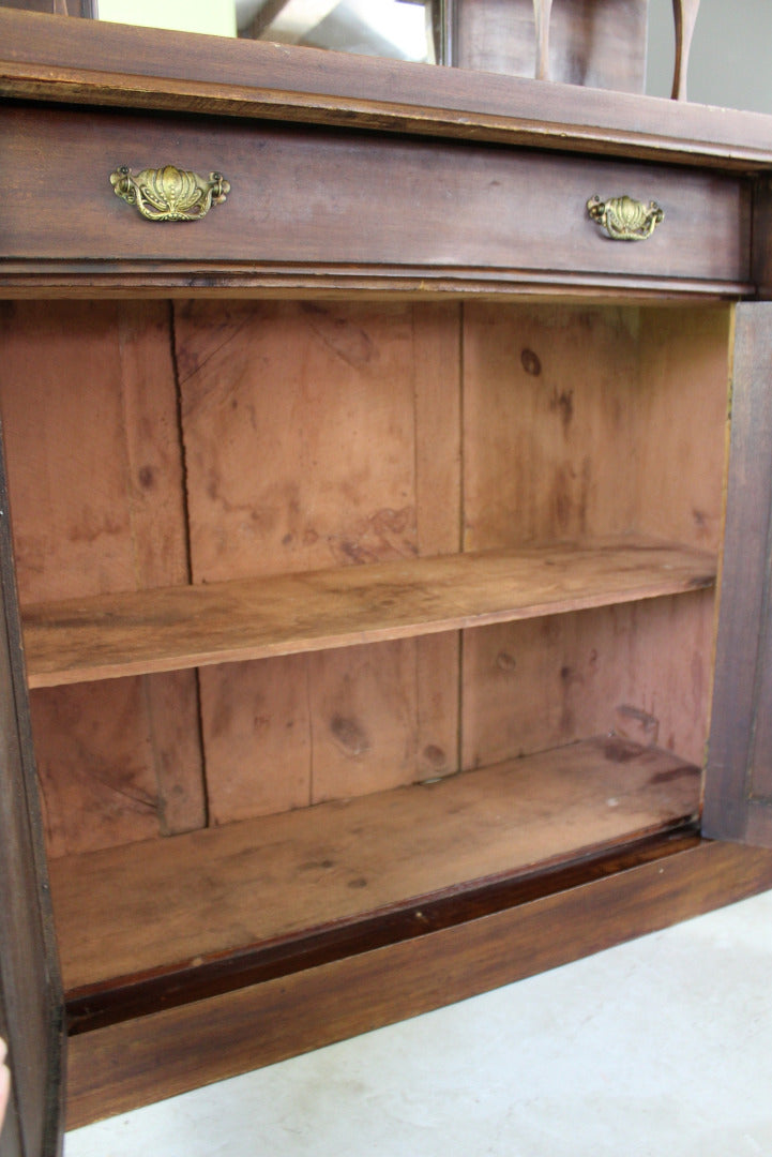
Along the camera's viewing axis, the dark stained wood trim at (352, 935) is 1.42 meters out.
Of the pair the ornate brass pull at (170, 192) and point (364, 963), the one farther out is point (364, 963).
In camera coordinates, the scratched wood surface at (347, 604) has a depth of 1.50 meters.
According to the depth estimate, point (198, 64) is 1.12 meters from the camera.
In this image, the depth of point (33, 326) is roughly 1.46 meters.
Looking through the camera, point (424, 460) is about 1.73 meters away.
